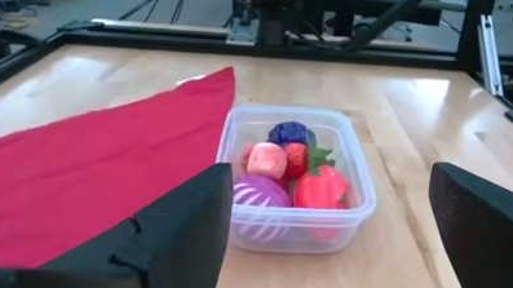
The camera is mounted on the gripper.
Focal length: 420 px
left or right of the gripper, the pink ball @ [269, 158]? left
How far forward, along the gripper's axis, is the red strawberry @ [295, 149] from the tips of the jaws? 9.1 in
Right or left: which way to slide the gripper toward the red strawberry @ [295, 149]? left
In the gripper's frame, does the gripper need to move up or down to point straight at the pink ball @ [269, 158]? down
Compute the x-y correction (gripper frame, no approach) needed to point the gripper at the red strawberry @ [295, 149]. left 0.5 in, down 3.8 in
